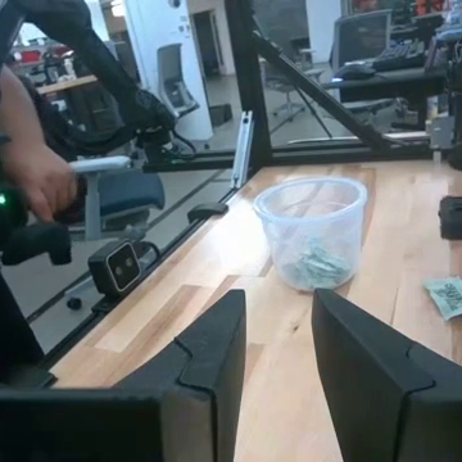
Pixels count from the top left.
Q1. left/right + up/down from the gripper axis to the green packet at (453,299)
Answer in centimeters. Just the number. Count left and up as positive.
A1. (-16.7, -11.7)

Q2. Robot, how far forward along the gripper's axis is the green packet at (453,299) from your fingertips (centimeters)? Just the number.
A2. 20.8

